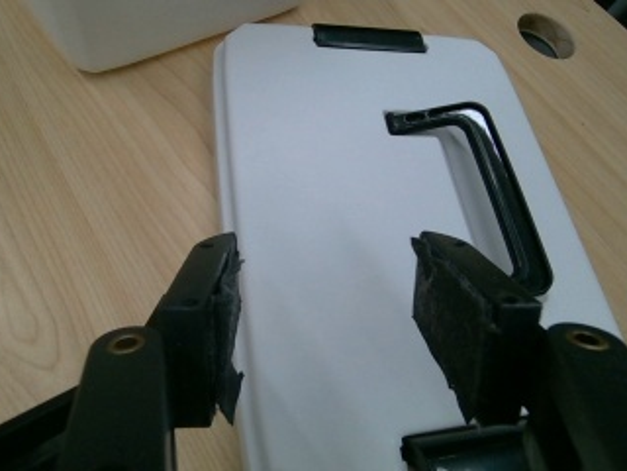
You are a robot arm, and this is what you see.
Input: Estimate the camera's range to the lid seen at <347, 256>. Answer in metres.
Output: 0.19
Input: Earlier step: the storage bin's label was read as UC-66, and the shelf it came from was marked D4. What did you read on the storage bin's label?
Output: The storage bin's label read UC-66.
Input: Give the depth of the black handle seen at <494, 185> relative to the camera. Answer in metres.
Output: 0.21
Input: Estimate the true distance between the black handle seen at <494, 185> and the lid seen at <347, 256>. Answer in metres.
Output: 0.08
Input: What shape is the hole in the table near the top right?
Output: Round
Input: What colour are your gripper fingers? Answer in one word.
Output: Black
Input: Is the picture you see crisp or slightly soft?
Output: The picture is slightly soft and grainy.
